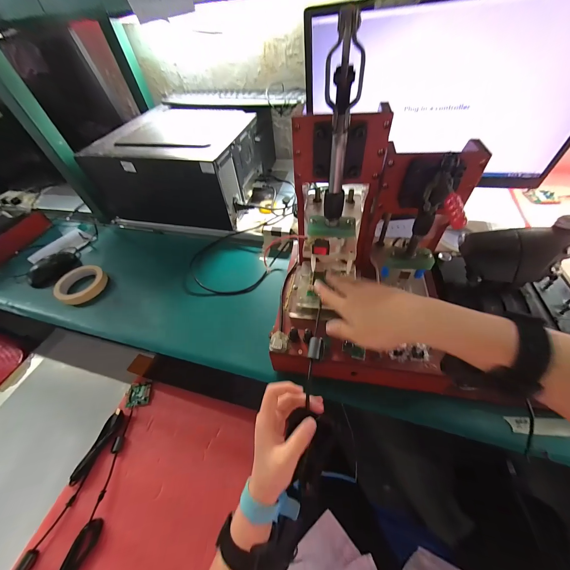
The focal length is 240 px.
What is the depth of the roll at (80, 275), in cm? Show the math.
Edges: (58, 300), (103, 270)
Actual size ≈ 12.4 cm
Size in the image = √((103 - 58)² + (300 - 270)²) = 54 px
Distance from the camera = focal length × actual size / size in the image = 240 × 12.4 / 54 = 55.1 cm
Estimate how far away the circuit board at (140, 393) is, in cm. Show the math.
Edges: (127, 395), (150, 395)
Actual size ≈ 6.0 cm
Size in the image = 150 - 127 = 23 px
Distance from the camera = focal length × actual size / size in the image = 240 × 6.0 / 23 = 62.6 cm
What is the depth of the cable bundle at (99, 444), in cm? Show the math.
Edges: (121, 411), (71, 486)
Actual size ≈ 20.5 cm
Size in the image = √((121 - 71)² + (486 - 411)²) = 90 px
Distance from the camera = focal length × actual size / size in the image = 240 × 20.5 / 90 = 54.7 cm
